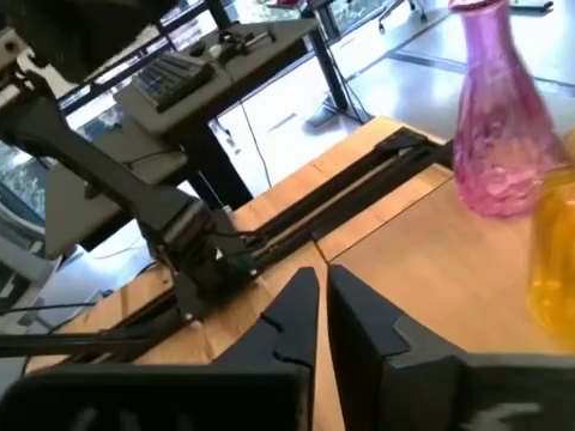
Input: How far back from the lens is the pink vase at pixel (x=497, y=132) in inches? Just the number.
Output: 9.5
Input: I want to know how far the spot at pixel (x=419, y=23) is from the camera. Report lengths in inches. Just the number.
Output: 122.1
Input: Range to the spot at pixel (x=80, y=277) in inches? Just the number.
Output: 100.4
Input: The spot at pixel (x=262, y=356) is how far from the camera in inches? Just the number.
Output: 2.4
Input: What's the camera's distance to the spot at pixel (x=285, y=266) in inches? Just the number.
Output: 21.9
Input: If I'm looking through this camera, how far away is the spot at pixel (x=334, y=275) in inches? Just the number.
Output: 3.9
